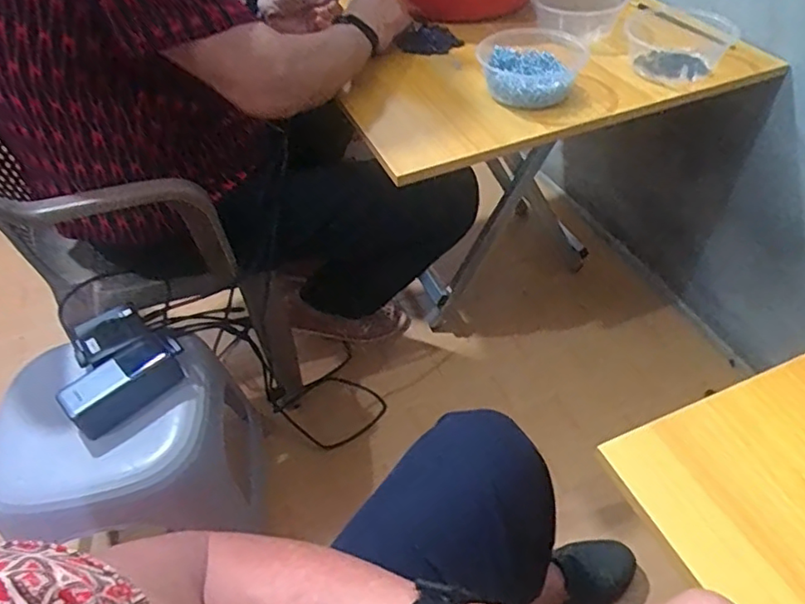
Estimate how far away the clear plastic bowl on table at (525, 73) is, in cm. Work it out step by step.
Endpoints: (476, 57), (589, 57)
Physical span ≈ 15.7 cm
Span in pixels = 589 - 476 = 113 px
Focal length ≈ 590 px
Distance from the camera = focal length × physical span / span in pixels = 590 × 15.7 / 113 = 82.0 cm
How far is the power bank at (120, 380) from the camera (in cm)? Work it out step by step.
Endpoints: (72, 421), (180, 349)
Physical span ≈ 15.5 cm
Span in pixels = √((180 - 72)² + (421 - 349)²) = 130 px
Distance from the camera = focal length × physical span / span in pixels = 590 × 15.5 / 130 = 70.3 cm
